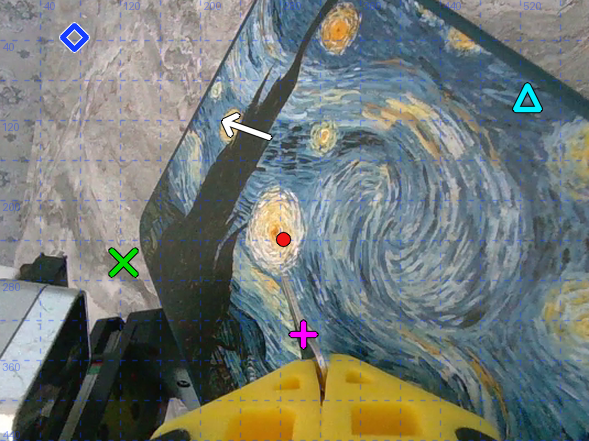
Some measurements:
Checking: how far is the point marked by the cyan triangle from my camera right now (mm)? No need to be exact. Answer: Approx. 84 mm.
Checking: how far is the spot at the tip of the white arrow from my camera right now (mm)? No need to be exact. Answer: Approx. 149 mm.
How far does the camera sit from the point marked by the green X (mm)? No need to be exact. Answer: Approx. 351 mm.
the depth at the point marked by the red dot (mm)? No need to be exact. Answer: Approx. 122 mm.
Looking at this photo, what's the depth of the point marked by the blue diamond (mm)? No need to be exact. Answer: Approx. 485 mm.
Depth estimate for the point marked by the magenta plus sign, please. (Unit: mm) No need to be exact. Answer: Approx. 112 mm.
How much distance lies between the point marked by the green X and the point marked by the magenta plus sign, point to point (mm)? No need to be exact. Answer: Approx. 276 mm.
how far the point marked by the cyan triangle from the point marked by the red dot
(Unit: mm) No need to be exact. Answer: Approx. 70 mm.
